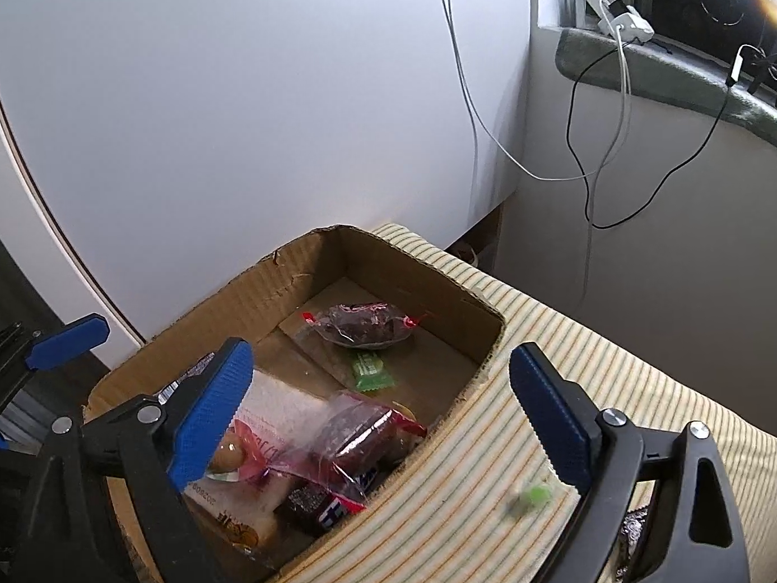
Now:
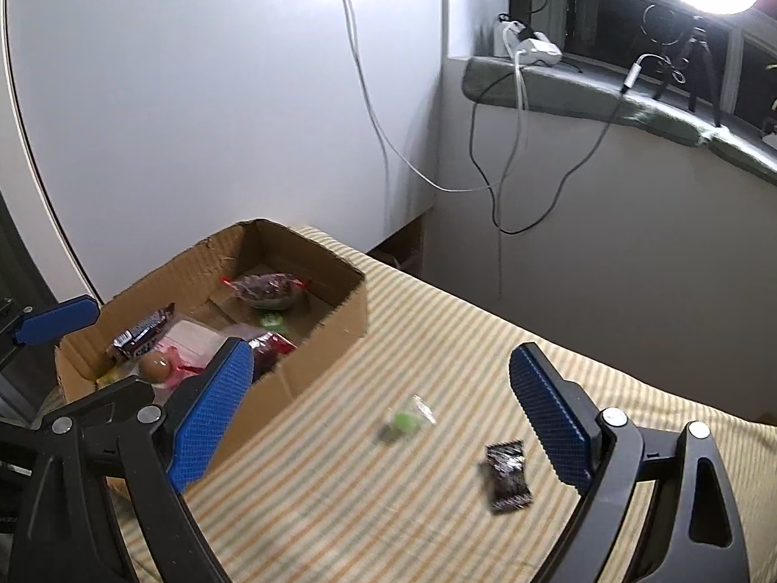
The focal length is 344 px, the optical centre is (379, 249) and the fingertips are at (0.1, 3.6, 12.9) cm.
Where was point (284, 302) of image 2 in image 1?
[386, 344]
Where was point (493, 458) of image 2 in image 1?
[626, 526]
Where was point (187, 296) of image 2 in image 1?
[249, 327]
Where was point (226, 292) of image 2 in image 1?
[301, 322]
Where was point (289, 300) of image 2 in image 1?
[393, 342]
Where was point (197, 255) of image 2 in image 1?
[262, 275]
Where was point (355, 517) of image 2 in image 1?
out of view
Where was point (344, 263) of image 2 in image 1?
[472, 297]
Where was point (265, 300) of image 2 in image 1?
[363, 344]
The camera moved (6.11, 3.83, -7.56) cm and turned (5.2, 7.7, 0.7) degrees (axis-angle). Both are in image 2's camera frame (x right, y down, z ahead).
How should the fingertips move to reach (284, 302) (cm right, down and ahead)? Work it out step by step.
In image 1: (386, 344)
Lens distortion: small
Corrected for the turn = (386, 344) rotated by (-5.2, -7.7, -0.7) degrees = (340, 380)
Shift in y = 380 - 302 = 78 px
Pixels from centre = 380 - 249 = 131 px
Depth = (focal length · move down - pixels from centre · move ahead) / shift = (344 · 3.83 - 131 · (-7.56)) / 78 = (1317.52 - (-990.36)) / 78 = 2307.88 / 78 = 29.6 cm
Right of the camera ≈ -8.5 cm
Down from the camera ≈ 4.8 cm
From the fingertips = (right, down, depth) - fingertips = (-8.5, 4.8, 29.6) - (0.1, 3.6, 12.9) = (-8.6, 1.2, 16.7) cm
Would the fingertips close on that exact spot? no
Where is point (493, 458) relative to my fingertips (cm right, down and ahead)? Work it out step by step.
In image 1: (626, 526)
Lens distortion: too large to triangulate
Depth ≈ 19.7 cm
Right of the camera ≈ 7.9 cm
Down from the camera ≈ 14.5 cm
From the fingertips = (right, down, depth) - fingertips = (7.9, 14.5, 19.7) - (0.1, 3.6, 12.9) = (7.8, 10.9, 6.8) cm
Would the fingertips close on that exact spot? no
